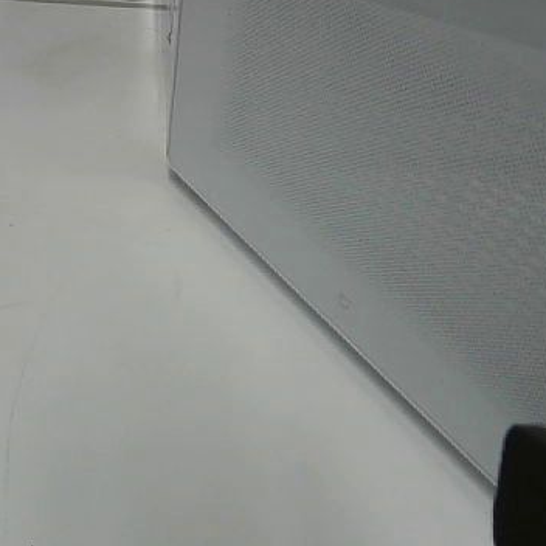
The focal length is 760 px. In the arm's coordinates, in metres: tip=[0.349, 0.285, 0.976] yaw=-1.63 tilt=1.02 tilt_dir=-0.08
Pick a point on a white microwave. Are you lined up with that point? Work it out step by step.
White microwave: at (452, 157)
Where the gripper would land, going straight down: below the picture
Error right in the picture ≈ 0.119 m
Error up in the picture ≈ 0.208 m
Picture right, in the arm's axes = (cos(yaw), sin(yaw)) = (cos(-1.63), sin(-1.63)) = (-0.059, -0.998)
Picture up, in the arm's axes = (-sin(yaw), cos(yaw)) = (0.998, -0.059)
Move = error right × picture right + error up × picture up = 0.119 × (-0.059, -0.998) + 0.208 × (0.998, -0.059) = (0.201, -0.131) m
Target = tip + move = (0.349, 0.285) + (0.201, -0.131) = (0.550, 0.154) m
Length of the move = √(0.201² + (-0.131)²) = 0.240 m
Lined up (within 0.02 m)? 0.240 ≥ 0.02, so no
